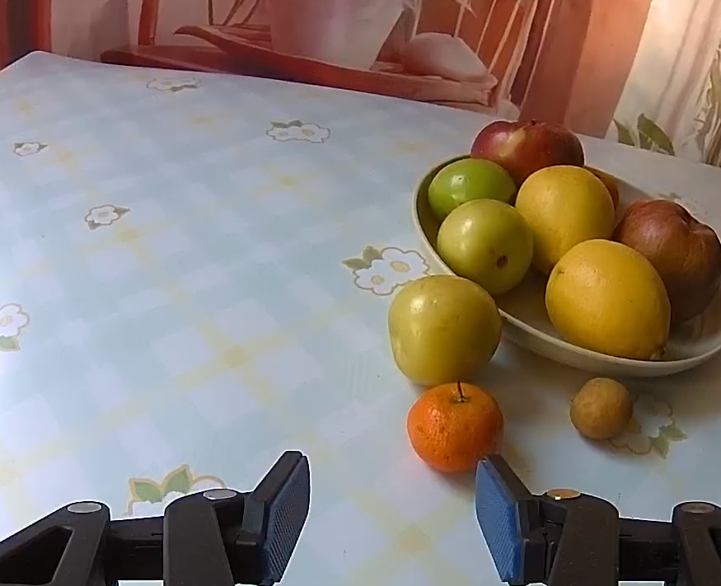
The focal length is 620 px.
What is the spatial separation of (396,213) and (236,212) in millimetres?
88

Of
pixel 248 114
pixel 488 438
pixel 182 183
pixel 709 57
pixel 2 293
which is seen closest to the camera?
pixel 488 438

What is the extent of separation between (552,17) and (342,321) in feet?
1.392

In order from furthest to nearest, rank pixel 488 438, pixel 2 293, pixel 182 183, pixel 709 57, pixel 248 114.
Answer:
pixel 709 57 → pixel 248 114 → pixel 182 183 → pixel 2 293 → pixel 488 438

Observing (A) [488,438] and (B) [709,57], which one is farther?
(B) [709,57]

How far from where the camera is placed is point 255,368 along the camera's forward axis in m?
0.241

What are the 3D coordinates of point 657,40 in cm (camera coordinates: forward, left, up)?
(53.3, -29.5, 25.8)

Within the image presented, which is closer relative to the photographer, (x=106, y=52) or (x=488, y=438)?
(x=488, y=438)

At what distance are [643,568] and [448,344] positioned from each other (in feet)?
0.465

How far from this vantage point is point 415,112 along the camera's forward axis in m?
0.467

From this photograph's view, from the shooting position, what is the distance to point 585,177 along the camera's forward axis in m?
0.286

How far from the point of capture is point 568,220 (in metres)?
0.277

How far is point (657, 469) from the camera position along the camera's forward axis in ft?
0.735

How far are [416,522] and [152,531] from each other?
0.407ft

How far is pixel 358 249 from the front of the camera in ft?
1.022

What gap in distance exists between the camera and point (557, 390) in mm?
252

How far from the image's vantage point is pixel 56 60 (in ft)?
1.594

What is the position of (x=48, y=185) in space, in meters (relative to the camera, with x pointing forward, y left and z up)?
(0.321, 0.181, 0.063)

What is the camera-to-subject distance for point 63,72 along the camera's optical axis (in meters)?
0.460

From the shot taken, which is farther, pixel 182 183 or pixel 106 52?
pixel 106 52

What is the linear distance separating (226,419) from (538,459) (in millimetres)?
119

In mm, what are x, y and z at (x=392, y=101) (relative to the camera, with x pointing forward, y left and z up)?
(476, -24, 153)

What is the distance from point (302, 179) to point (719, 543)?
314 mm
